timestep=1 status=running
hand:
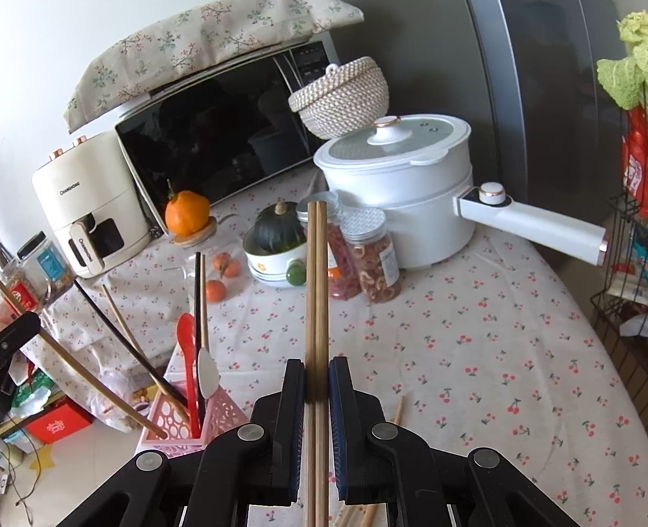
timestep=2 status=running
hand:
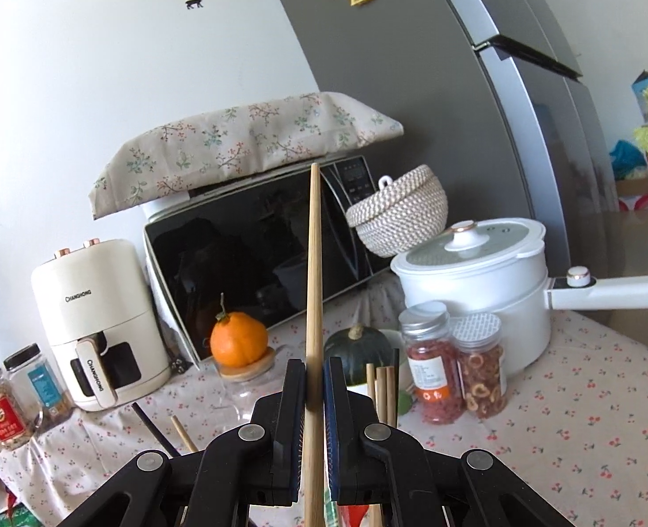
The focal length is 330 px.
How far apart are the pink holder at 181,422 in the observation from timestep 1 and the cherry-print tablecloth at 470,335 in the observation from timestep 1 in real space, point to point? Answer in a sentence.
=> That's roughly 34.4cm.
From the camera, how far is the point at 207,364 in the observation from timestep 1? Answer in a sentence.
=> I'd say 25.9cm.
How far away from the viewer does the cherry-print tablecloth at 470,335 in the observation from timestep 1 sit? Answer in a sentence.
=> The cherry-print tablecloth at 470,335 in the observation from timestep 1 sits about 35.9cm away.
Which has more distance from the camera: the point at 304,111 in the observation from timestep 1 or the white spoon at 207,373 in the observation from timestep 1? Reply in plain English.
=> The point at 304,111 in the observation from timestep 1, by depth.
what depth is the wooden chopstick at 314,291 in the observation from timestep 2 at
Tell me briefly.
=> 12.5cm from the camera.
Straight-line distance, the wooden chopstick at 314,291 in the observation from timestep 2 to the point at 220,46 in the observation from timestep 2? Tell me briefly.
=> Close to 102.1cm.
